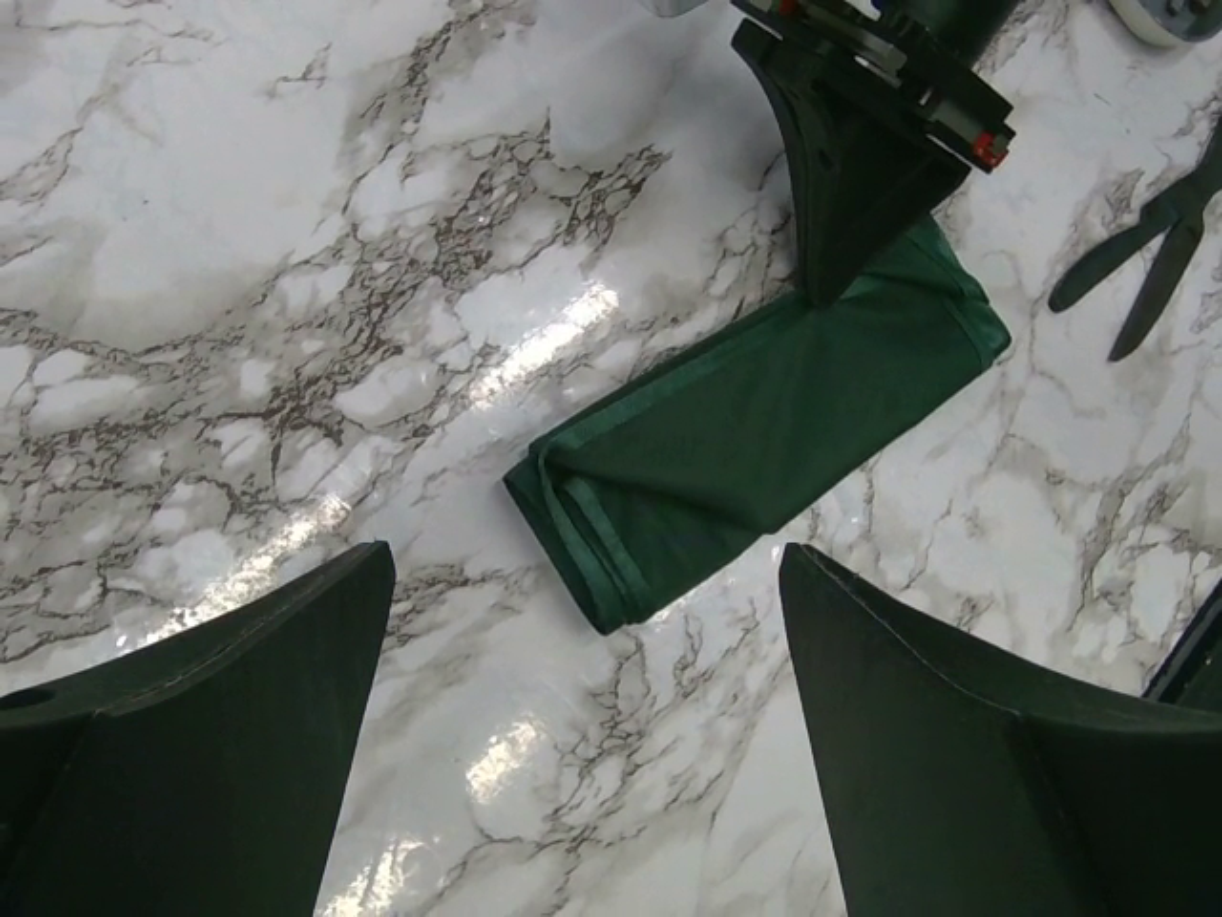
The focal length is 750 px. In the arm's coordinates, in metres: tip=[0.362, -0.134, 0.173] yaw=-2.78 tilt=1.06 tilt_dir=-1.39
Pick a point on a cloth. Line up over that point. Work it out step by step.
Cloth: at (646, 491)
Spot straight below the gripper: (481, 572)
Error right in the picture ≈ 0.060 m
Error up in the picture ≈ 0.031 m
Picture right, in the arm's axes = (cos(yaw), sin(yaw)) = (cos(-2.78), sin(-2.78)) = (-0.935, -0.354)
Picture up, in the arm's axes = (-sin(yaw), cos(yaw)) = (0.354, -0.935)
Move = error right * picture right + error up * picture up = 0.060 * (-0.935, -0.354) + 0.031 * (0.354, -0.935) = (-0.045, -0.050) m
New position = tip + move = (0.362, -0.134) + (-0.045, -0.050) = (0.317, -0.184) m
Length of the move = sqrt((-0.045)^2 + (-0.050)^2) = 0.067 m
Already lined up (within 0.02 m)? 0.067 >= 0.02, so no
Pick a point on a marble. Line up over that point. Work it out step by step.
Marble: at (329, 247)
Spot straight below the gripper: (481, 572)
Error right in the picture ≈ -0.063 m
Error up in the picture ≈ 0.124 m
Picture right, in the arm's axes = (cos(yaw), sin(yaw)) = (cos(-2.78), sin(-2.78)) = (-0.935, -0.354)
Picture up, in the arm's axes = (-sin(yaw), cos(yaw)) = (0.354, -0.935)
Move = error right * picture right + error up * picture up = -0.063 * (-0.935, -0.354) + 0.124 * (0.354, -0.935) = (0.103, -0.094) m
New position = tip + move = (0.362, -0.134) + (0.103, -0.094) = (0.465, -0.228) m
Length of the move = sqrt(0.103^2 + (-0.094)^2) = 0.139 m
Already lined up (within 0.02 m)? 0.139 >= 0.02, so no
